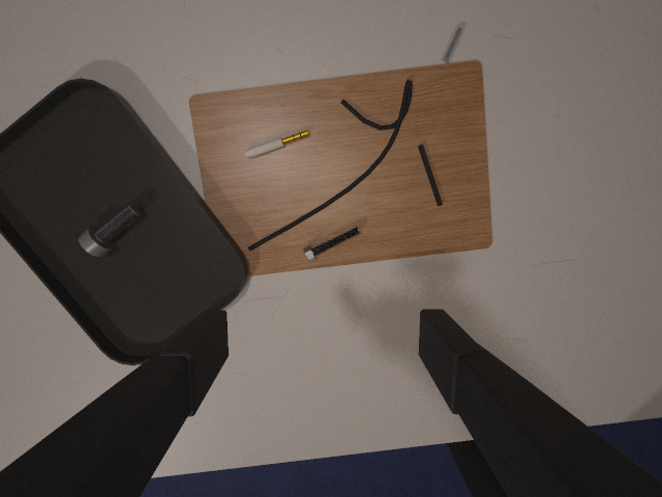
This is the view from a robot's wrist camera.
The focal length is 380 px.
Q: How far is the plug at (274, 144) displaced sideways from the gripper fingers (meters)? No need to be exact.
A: Left by 0.05 m.
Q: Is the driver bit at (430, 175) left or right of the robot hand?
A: Right.
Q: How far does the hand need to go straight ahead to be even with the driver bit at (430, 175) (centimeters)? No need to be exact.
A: 28 cm.
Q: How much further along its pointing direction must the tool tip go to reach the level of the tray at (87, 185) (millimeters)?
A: 285 mm.
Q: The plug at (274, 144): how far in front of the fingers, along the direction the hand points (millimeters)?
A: 275 mm.
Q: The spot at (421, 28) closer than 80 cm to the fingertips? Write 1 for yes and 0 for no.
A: 1
